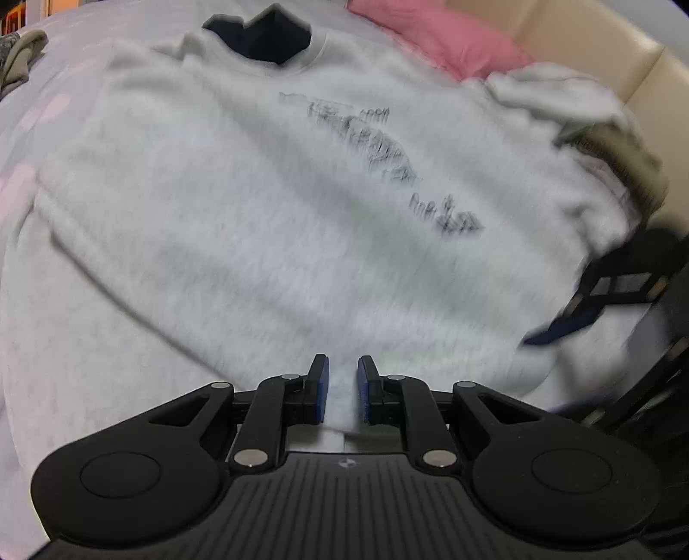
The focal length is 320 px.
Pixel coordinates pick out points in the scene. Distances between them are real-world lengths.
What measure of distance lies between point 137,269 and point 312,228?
102mm

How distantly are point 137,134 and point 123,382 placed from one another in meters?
0.18

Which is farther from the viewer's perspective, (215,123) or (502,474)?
(215,123)

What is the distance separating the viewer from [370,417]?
100mm

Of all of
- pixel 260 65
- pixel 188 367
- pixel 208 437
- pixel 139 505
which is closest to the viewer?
pixel 139 505

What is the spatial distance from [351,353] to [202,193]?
0.415 feet

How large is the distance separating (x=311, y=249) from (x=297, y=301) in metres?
0.04

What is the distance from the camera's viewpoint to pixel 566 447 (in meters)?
0.05

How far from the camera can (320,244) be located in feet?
0.60

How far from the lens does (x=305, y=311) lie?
0.519 feet

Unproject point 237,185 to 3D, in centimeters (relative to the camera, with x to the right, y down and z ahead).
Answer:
(-6.8, -6.3, 18.5)

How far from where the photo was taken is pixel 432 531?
0.04 m

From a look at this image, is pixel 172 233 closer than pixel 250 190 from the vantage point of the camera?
Yes

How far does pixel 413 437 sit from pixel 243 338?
0.322 ft

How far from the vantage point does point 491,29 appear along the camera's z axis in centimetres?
81.9

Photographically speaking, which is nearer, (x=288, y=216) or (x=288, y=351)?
(x=288, y=351)

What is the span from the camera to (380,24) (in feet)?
2.67

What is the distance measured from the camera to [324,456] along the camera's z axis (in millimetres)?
62

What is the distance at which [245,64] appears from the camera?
31.3cm

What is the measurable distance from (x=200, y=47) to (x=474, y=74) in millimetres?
705

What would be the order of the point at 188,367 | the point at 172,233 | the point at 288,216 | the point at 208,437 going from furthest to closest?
the point at 288,216
the point at 172,233
the point at 188,367
the point at 208,437

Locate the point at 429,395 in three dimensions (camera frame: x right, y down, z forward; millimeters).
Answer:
(25, 33, 91)

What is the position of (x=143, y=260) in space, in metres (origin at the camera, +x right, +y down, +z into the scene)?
(-0.104, -0.013, 0.139)
